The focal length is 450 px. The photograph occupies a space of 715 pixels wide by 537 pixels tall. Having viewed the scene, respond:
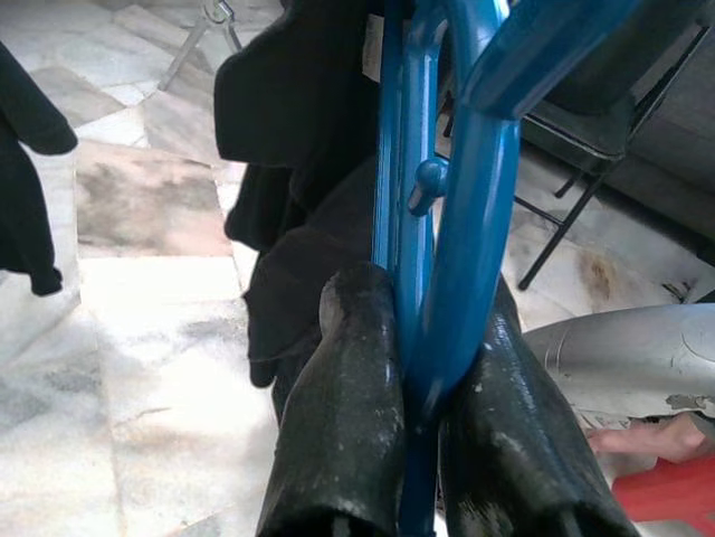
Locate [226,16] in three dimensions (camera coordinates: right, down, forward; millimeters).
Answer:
(-297, -568, 979)

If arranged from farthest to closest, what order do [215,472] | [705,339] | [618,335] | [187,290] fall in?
[187,290] → [215,472] → [618,335] → [705,339]

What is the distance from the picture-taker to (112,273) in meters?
0.92

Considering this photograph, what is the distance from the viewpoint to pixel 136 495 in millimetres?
725

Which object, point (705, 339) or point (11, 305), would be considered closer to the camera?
point (705, 339)

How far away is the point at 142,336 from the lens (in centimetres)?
87.3

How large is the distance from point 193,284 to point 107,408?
0.29 m

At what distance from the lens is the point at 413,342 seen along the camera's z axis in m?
0.07

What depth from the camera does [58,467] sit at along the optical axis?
2.371ft

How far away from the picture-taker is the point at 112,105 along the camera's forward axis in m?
1.20

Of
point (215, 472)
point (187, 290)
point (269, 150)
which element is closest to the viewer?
point (269, 150)

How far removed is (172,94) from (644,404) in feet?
4.33

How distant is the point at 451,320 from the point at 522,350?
0.040 ft

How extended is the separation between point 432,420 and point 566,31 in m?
0.06

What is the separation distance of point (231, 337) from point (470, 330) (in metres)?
0.91

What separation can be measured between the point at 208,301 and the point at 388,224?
898mm

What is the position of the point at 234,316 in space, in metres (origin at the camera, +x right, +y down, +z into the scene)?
(-0.264, 0.096, 0.939)

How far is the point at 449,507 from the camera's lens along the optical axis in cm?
6.1

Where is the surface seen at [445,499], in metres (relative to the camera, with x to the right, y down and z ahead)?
(0.012, 0.032, 0.063)

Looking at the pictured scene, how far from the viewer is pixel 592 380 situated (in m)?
0.37

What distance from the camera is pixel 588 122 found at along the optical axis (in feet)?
2.89

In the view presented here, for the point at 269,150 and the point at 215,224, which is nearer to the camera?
the point at 269,150

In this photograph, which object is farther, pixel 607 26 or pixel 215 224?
pixel 215 224
